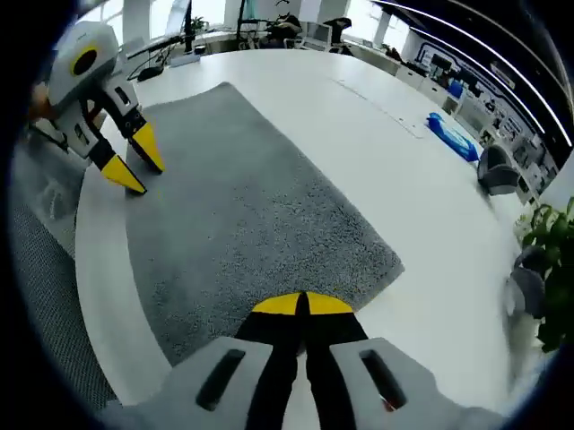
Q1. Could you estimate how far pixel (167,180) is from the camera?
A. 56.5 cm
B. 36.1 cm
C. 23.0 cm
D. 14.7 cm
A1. D

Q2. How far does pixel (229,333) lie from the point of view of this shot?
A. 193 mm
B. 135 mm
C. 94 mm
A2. C

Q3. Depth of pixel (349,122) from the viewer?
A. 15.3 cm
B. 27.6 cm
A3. B

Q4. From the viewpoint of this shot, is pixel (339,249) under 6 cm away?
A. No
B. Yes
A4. A

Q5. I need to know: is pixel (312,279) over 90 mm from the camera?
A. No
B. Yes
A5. B

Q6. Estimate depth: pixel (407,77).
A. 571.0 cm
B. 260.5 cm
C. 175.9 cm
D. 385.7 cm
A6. C

